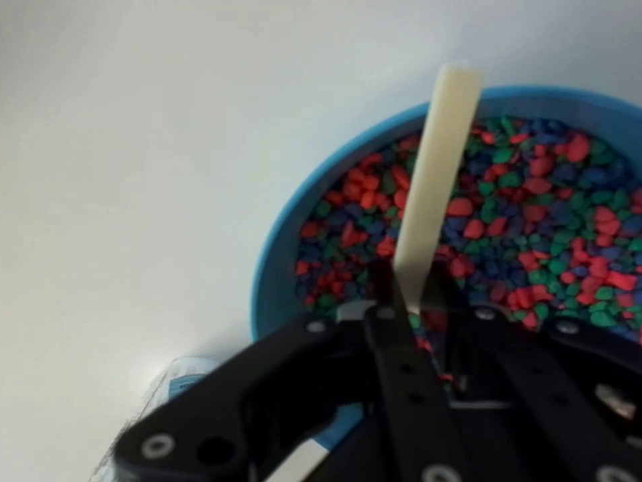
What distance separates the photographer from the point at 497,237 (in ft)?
0.65

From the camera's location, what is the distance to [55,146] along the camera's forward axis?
224mm

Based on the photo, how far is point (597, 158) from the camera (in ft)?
0.57

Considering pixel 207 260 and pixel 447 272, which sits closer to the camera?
pixel 447 272

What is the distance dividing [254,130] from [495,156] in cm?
10.1

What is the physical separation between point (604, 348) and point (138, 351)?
0.787 feet

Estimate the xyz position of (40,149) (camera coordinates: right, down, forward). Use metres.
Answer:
(-0.129, -0.042, 0.225)

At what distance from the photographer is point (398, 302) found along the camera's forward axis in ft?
0.45

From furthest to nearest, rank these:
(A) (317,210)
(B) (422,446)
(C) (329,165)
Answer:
1. (A) (317,210)
2. (C) (329,165)
3. (B) (422,446)

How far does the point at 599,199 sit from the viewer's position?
0.18 m

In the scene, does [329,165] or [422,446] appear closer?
[422,446]

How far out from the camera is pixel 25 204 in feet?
0.78

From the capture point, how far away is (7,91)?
0.698ft

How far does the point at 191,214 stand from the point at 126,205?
0.03 m

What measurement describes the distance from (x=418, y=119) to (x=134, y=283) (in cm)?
17.7

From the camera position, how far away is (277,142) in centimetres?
21.8

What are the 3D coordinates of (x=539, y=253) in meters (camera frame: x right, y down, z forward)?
(0.086, 0.005, 0.196)

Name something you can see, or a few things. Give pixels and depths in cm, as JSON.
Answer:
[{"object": "cereal", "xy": [526, 221], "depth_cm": 19.2}, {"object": "white spoon", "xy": [439, 171], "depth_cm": 14.0}]
